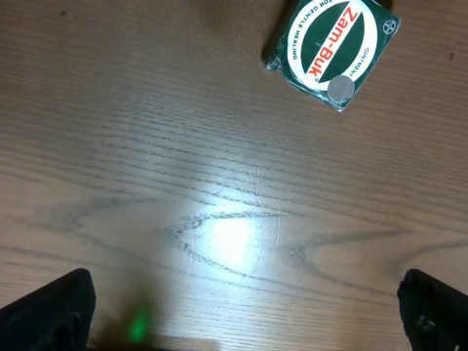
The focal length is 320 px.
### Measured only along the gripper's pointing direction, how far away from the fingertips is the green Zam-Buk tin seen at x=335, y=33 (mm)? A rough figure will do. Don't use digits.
one hundred thirty-five millimetres

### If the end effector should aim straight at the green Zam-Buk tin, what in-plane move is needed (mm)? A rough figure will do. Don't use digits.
right: fifty-five millimetres, then up: sixty-six millimetres

